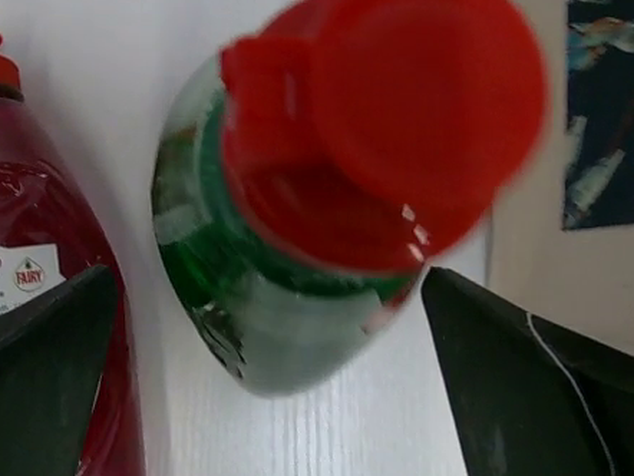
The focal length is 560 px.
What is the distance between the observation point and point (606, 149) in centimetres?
20.5

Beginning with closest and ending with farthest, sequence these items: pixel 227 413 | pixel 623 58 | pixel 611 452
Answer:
pixel 611 452, pixel 623 58, pixel 227 413

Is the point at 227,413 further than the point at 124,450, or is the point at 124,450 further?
the point at 227,413

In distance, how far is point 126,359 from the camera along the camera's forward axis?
0.196m

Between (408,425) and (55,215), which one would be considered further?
(408,425)

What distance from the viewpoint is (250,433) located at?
0.768 feet

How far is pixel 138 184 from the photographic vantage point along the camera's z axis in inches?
9.13

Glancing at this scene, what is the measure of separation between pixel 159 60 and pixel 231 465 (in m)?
0.174

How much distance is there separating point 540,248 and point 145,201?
0.162 metres

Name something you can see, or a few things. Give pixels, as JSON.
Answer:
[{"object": "green bottle", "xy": [293, 254]}]

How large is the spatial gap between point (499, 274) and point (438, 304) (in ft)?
0.370

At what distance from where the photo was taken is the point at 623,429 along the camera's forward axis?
0.070 m

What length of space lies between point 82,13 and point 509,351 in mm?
222

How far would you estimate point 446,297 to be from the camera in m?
0.137

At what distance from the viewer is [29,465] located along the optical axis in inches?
3.79

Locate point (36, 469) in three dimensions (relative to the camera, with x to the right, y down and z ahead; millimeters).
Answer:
(-51, 42, 100)

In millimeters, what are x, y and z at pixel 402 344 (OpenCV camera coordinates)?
(37, 47, 250)

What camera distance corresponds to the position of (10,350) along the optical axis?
8.9 centimetres
